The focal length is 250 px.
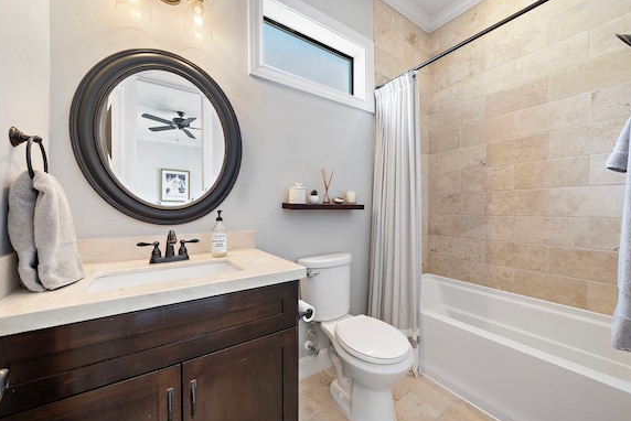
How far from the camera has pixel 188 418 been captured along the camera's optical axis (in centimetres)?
82

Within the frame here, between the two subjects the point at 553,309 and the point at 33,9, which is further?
the point at 553,309

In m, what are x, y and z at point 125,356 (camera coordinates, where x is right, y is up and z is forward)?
(-0.53, -0.41, 0.74)

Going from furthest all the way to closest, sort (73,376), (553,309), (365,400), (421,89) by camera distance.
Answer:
1. (421,89)
2. (553,309)
3. (365,400)
4. (73,376)

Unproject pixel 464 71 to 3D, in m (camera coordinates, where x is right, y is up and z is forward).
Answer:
(1.34, 1.24, 2.18)

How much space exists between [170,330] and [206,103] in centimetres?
112

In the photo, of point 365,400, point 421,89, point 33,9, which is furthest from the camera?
point 421,89

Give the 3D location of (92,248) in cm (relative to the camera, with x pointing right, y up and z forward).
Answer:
(-97, -17, 116)

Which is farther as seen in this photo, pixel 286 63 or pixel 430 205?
pixel 430 205

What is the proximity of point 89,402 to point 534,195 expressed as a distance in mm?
2529

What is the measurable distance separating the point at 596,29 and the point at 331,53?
68.4 inches

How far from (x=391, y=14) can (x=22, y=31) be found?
2.33 meters

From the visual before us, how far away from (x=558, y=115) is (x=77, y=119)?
2754 mm

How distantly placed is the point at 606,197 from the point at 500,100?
99 centimetres

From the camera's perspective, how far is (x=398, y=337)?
1345 millimetres

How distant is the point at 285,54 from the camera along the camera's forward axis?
184 centimetres

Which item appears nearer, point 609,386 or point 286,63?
point 609,386

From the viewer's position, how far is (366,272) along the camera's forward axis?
2062mm

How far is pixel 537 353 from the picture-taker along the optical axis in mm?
1240

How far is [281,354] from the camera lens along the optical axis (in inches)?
39.2

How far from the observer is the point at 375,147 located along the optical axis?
207 cm

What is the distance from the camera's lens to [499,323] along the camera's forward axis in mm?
1904

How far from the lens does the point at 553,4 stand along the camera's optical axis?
5.52 ft
